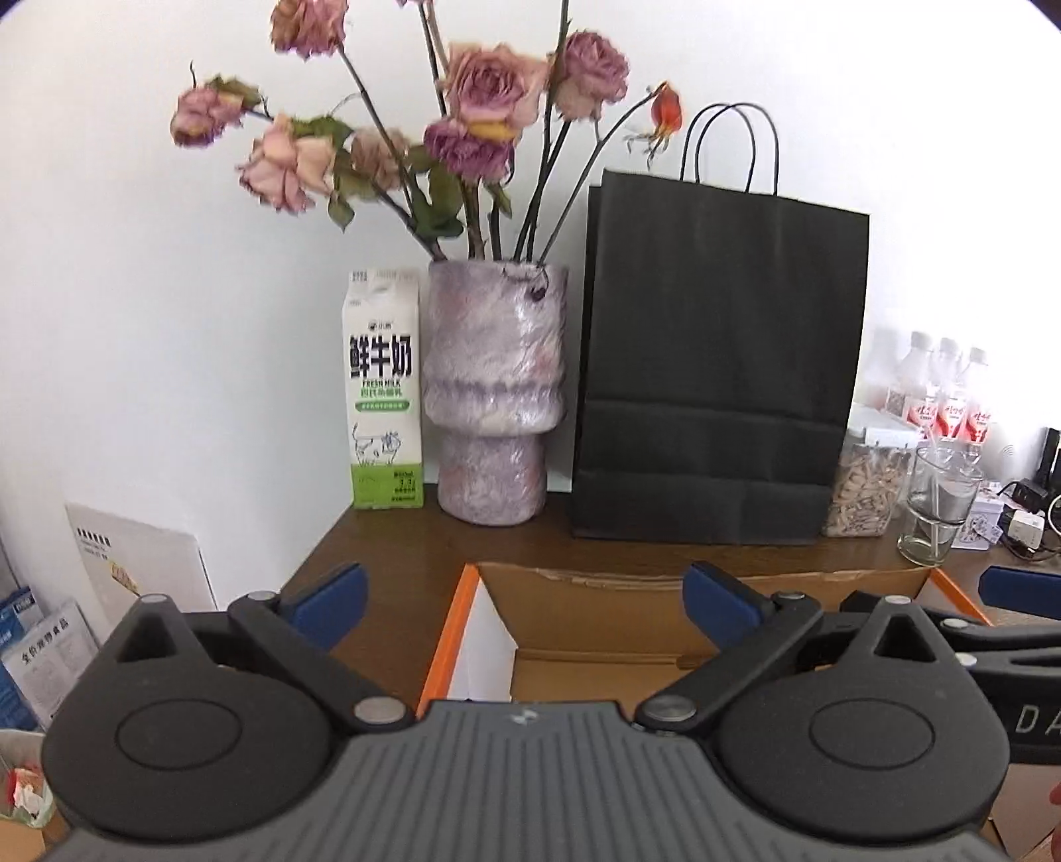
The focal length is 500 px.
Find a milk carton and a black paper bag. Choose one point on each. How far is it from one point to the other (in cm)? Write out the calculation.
Milk carton: pixel (385, 392), depth ≈ 44.9 cm
Black paper bag: pixel (717, 372), depth ≈ 40.5 cm
Offset in the image plane ≈ 29.7 cm
Depth offset = 44.9 - 40.5 = 4.4 cm
Distance = √(offset in the image plane² + depth offset²) = √(29.7² + 4.4²) = 30.0 cm
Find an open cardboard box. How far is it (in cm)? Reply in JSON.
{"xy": [664, 597], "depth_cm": 27.6}
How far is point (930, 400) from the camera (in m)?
0.436
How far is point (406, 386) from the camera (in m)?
0.450
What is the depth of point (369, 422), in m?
0.455
